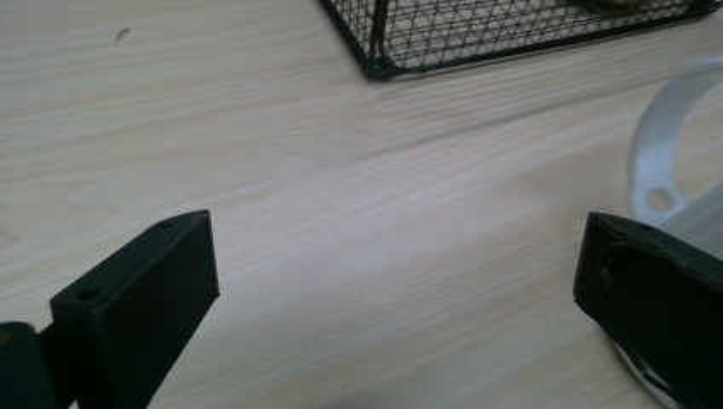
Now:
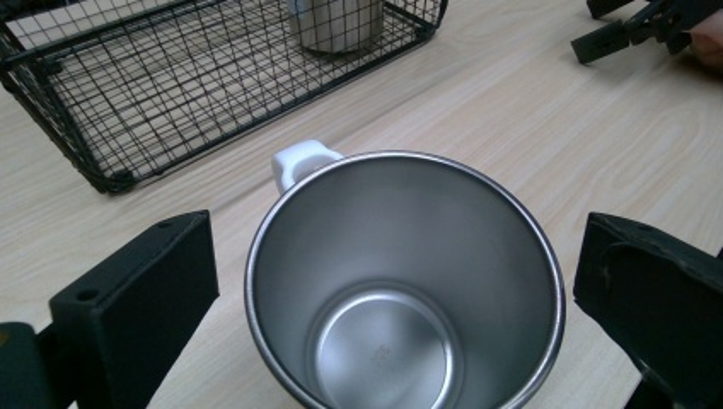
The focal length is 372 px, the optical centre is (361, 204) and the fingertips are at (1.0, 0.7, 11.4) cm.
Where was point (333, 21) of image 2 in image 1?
out of view
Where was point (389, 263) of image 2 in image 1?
out of view
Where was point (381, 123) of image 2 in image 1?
[654, 90]
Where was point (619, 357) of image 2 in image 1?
out of view
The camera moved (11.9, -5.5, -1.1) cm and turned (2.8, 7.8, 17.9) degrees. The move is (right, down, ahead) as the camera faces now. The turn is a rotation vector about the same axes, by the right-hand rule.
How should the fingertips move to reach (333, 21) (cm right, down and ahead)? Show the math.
Match in image 1: out of view, so can't triangulate
Estimated depth ≈ 30.4 cm
Right of the camera = (x − centre x) × depth / focal length = (333 − 361) × 30.4 / 372 = -2.3 cm
Down from the camera = (y − centre y) × depth / focal length = (21 − 204) × 30.4 / 372 = -15.0 cm
From the fingertips = (right, down, depth) − fingertips = (-2.3, -15.0, 30.4) − (1.0, 0.7, 11.4) = (-3.3, -15.7, 19.0) cm
Between the fingers? no
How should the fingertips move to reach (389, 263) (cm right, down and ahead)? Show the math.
Match in image 1: out of view, so can't triangulate
Estimated depth ≈ 15.9 cm
Right of the camera = (x − centre x) × depth / focal length = (389 − 361) × 15.9 / 372 = 1.2 cm
Down from the camera = (y − centre y) × depth / focal length = (263 − 204) × 15.9 / 372 = 2.5 cm
From the fingertips = (right, down, depth) − fingertips = (1.2, 2.5, 15.9) − (1.0, 0.7, 11.4) = (0.2, 1.8, 4.5) cm
Between the fingers? no
